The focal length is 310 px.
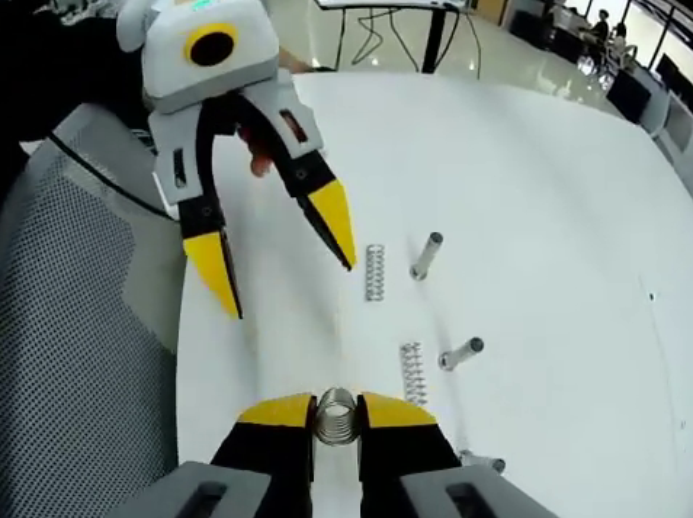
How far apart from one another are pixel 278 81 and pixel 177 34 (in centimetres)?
7.3

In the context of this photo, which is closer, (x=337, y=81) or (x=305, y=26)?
(x=337, y=81)

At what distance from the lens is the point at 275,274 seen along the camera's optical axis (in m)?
0.272

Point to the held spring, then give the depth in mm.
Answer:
[334,415], 113 mm

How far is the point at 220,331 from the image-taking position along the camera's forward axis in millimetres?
242

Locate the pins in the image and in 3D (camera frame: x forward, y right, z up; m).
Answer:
(462,353), at (0.199, 0.083, -0.066)

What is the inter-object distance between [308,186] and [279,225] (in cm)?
14.2

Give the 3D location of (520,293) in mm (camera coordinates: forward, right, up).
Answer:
(271, 175, -34)

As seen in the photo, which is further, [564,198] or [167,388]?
[564,198]

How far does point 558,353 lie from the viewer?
239 millimetres

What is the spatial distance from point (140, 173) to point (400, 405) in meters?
0.307

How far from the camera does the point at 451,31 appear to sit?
8.134 feet

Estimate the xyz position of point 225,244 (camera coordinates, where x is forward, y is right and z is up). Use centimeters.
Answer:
(15.8, -6.5, 0.8)

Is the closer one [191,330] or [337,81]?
[191,330]

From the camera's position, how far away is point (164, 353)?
0.820 ft

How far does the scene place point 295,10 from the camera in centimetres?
243.9

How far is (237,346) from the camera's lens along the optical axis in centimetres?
23.7

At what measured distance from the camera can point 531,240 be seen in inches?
12.09

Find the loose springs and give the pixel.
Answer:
(411, 373)

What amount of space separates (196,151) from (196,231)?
46mm
